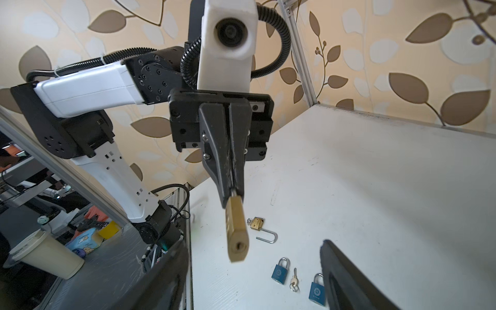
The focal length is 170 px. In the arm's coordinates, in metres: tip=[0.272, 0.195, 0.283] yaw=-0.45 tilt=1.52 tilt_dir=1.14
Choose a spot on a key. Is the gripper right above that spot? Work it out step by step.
Key: pixel (294, 280)
Going straight down, the gripper lands at: (252, 249)
Error right in the picture ~ -0.035 m (as if seen from straight overhead; perspective puts the point's pixel right of the landing spot)
Error up in the picture ~ 0.109 m (as if seen from straight overhead; perspective puts the point's pixel below the landing spot)
Picture right, in the arm's axes = (cos(yaw), sin(yaw)) = (cos(-0.45), sin(-0.45)) = (0.900, -0.435)
Picture up, in the arm's axes = (-sin(yaw), cos(yaw)) = (0.435, 0.900)
Move = error right * picture right + error up * picture up = -0.035 * (0.900, -0.435) + 0.109 * (0.435, 0.900) = (0.016, 0.113) m
Target = tip + move = (0.272, 0.195) + (0.016, 0.113) = (0.288, 0.308) m
Length of the move = sqrt(0.016**2 + 0.113**2) = 0.114 m
Lined up (within 0.02 m)? 0.114 >= 0.02, so no
